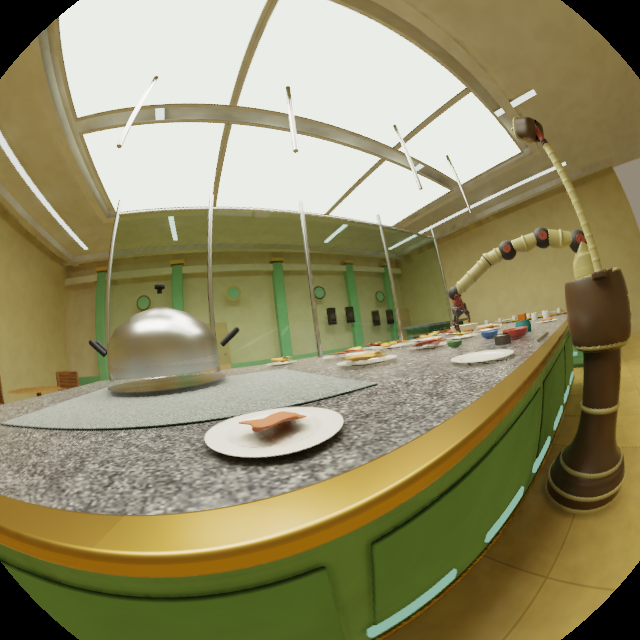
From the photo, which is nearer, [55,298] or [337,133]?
[337,133]

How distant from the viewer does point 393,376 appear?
869 millimetres

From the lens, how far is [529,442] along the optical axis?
0.656 meters

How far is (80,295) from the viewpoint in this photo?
4.551 m

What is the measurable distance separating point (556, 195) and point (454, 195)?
3362 mm

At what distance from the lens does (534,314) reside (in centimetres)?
220.2

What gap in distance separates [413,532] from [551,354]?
0.649m

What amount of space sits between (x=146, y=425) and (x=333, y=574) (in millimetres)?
532

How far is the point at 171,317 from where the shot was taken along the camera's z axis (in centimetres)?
107.4

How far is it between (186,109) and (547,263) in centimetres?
825.3

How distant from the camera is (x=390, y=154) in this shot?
11.263ft

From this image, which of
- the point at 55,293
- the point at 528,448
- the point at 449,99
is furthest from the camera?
the point at 55,293

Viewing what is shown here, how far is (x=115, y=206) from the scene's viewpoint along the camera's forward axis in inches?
116.76

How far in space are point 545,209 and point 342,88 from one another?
6.250 m

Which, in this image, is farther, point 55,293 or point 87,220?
point 55,293

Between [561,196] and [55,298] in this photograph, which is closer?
[561,196]

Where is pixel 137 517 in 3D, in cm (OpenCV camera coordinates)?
(-16.5, 17.8, 11.9)

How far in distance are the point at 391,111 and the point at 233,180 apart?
271.1 centimetres

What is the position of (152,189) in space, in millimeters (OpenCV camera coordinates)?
(-2842, -2214, 2982)

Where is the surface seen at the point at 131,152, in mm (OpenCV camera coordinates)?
(-2616, -2324, 2034)

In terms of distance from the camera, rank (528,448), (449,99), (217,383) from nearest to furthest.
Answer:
1. (528,448)
2. (217,383)
3. (449,99)

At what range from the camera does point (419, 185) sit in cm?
242.0

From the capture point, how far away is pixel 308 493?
0.187m
